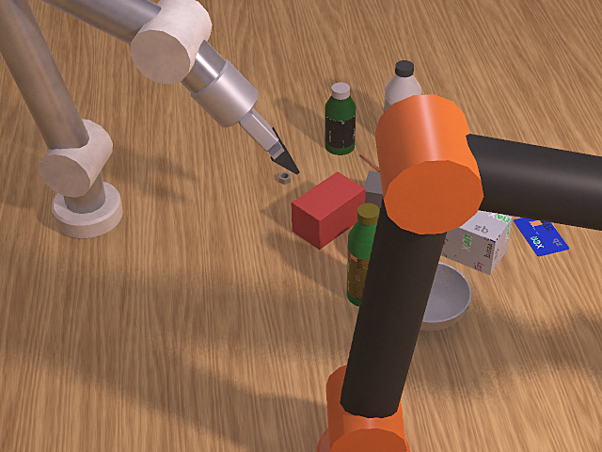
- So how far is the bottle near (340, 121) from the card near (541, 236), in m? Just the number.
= 0.38
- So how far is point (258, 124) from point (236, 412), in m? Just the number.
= 0.38
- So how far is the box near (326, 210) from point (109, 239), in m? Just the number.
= 0.34
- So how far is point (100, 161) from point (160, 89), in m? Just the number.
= 0.38
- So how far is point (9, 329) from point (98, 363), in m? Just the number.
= 0.15
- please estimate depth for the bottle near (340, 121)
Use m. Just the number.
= 1.66
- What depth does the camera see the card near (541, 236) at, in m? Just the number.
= 1.56
